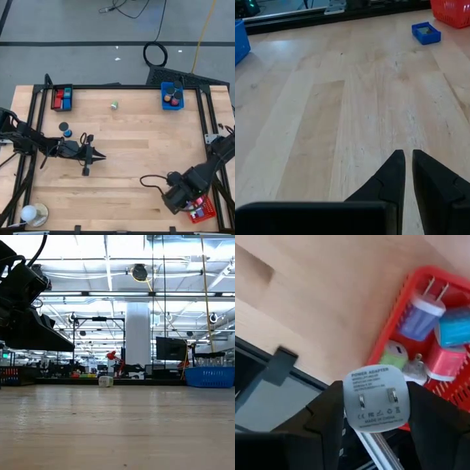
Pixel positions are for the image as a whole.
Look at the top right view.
**Of the surface at (348,146) and the blue block near (425,32), which lies nearer to the camera?**
Pretty sure it's the surface at (348,146).

**Please report the distance between the lens and the surface at (321,76). Give it in cm.**
34.1 centimetres.

**How much distance separates the camera from the surface at (424,148)? Give it in cm.**
19.2 centimetres.

**Give the depth of the surface at (419,165) relative to the camera. Give it in cm.**
8.4 centimetres from the camera.

**the depth at the surface at (451,150)? Give it in cm.**
It's roughly 18.3 centimetres from the lens.

**The surface at (310,160): less than 35 centimetres from camera? (yes/no)**
yes

**Quick check: how far is the blue block near (425,32) from the surface at (451,150)? Give it in cm.**
Roughly 25.9 centimetres.

**What's the depth of the surface at (377,106) in this frame? Give it in cm.**
Roughly 25.6 centimetres from the viewpoint.

